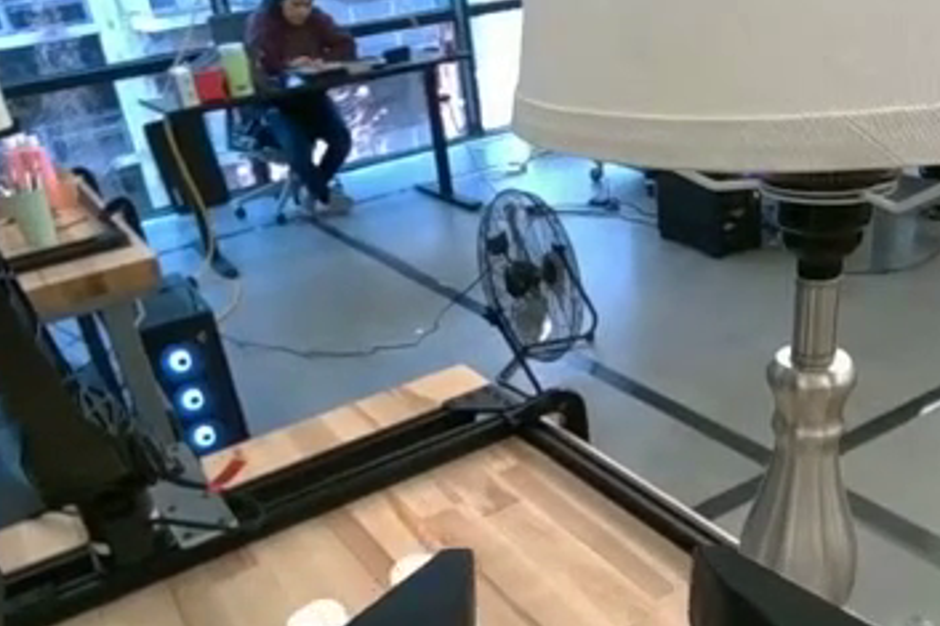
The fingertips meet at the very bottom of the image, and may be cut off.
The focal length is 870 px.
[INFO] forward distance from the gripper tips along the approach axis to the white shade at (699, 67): 7 inches
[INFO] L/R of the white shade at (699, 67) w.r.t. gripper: right
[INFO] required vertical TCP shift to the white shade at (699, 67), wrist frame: up 3 inches
